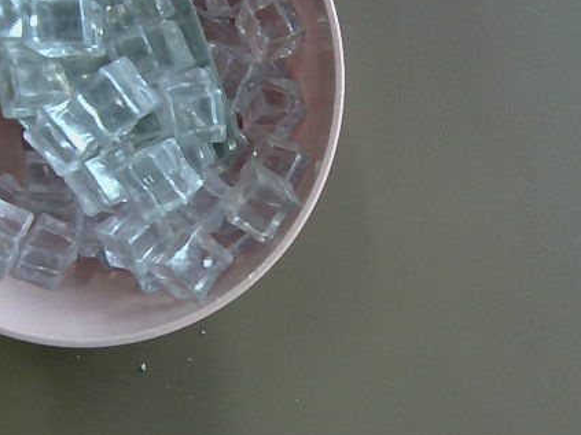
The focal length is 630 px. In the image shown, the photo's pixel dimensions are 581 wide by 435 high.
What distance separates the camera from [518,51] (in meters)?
0.32

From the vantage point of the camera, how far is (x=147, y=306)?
0.27 metres

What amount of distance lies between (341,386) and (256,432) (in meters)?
0.05

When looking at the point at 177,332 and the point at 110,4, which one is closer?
the point at 110,4

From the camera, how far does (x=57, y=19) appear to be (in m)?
0.24

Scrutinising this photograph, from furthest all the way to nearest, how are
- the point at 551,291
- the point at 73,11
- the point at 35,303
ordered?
1. the point at 551,291
2. the point at 35,303
3. the point at 73,11

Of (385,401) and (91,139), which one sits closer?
(91,139)

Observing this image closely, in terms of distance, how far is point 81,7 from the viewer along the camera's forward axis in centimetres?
23.5

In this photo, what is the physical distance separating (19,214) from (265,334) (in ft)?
0.44

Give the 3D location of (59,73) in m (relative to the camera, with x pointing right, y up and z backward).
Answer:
(-0.087, 0.055, -0.245)

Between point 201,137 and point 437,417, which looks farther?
point 437,417

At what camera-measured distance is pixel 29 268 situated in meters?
0.28

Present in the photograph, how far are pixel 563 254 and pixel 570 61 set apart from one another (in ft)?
0.33

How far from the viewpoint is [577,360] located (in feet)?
1.07

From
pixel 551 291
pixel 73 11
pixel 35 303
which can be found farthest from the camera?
pixel 551 291

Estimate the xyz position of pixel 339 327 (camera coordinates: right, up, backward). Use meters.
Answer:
(0.026, -0.058, -0.333)

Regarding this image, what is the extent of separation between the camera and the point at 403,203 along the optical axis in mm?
329

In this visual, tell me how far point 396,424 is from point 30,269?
198 millimetres

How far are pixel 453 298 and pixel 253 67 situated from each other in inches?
6.13

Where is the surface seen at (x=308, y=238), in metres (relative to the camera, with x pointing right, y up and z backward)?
(0.009, -0.011, -0.332)

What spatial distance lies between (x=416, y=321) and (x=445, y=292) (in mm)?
21

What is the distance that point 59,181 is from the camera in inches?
11.10

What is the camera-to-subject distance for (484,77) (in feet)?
1.06
